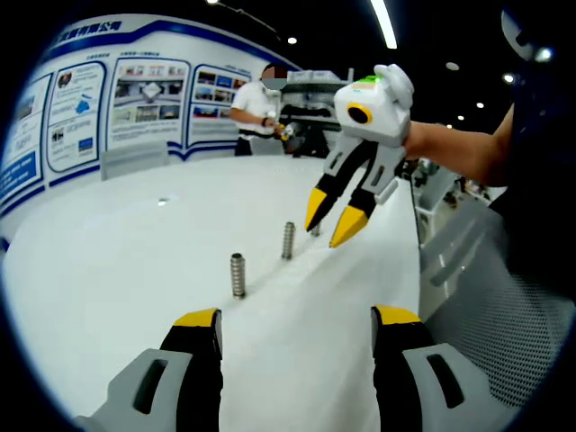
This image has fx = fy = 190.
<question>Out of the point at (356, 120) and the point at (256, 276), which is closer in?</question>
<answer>I'd say the point at (356, 120).</answer>
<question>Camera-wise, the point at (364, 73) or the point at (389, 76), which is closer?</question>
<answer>The point at (389, 76) is in front.</answer>
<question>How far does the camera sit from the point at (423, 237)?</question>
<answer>I'd say 105.0 cm.</answer>
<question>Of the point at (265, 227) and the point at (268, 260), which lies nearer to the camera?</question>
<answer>The closer one is the point at (268, 260).</answer>
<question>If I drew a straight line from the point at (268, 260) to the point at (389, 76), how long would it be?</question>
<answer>About 28.2 cm.</answer>
